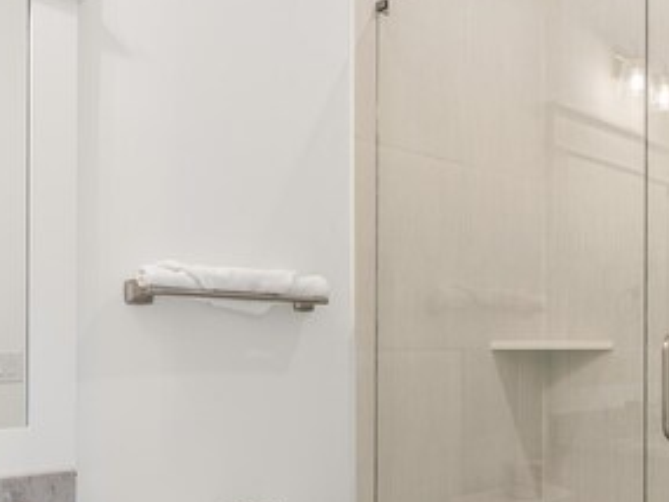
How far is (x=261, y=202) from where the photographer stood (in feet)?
6.52

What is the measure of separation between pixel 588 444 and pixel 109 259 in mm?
1196

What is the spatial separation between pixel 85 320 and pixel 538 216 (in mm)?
1084

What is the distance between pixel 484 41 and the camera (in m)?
2.10

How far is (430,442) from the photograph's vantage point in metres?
2.08

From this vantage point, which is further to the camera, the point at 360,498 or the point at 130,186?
the point at 360,498

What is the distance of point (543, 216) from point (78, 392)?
3.77 ft

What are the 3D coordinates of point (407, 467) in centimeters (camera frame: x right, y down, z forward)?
(20, 58, 209)

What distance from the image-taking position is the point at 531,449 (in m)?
2.00

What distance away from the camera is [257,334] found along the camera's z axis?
6.41ft

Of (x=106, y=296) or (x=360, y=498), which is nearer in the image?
(x=106, y=296)

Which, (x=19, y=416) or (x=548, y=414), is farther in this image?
(x=548, y=414)

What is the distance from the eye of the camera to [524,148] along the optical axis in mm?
2008

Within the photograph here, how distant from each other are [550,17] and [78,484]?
5.03ft

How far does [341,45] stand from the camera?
2186 millimetres

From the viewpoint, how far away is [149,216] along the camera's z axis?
1.80 meters

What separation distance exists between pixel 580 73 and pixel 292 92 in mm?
717

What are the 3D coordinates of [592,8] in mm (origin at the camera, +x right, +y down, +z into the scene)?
(628, -585, 1927)

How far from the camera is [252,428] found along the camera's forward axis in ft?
6.32

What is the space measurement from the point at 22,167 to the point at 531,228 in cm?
116

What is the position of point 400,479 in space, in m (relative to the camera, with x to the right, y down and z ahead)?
(0.18, 0.62, 2.09)
